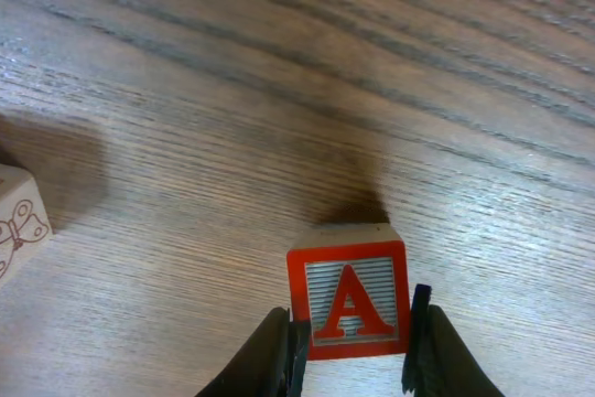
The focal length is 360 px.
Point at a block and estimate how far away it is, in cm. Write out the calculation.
Location: (346, 260)
Edge pixels: (291, 297), (407, 286)
Span in pixels = sqrt((407 - 291)**2 + (297 - 286)**2) = 117 px
Physical span ~ 3.0 cm
Distance from the camera = focal length * physical span / span in pixels = 360 * 3.0 / 117 = 9.2 cm
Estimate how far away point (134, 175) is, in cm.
11.1
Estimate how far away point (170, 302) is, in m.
0.150
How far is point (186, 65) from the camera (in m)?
0.090
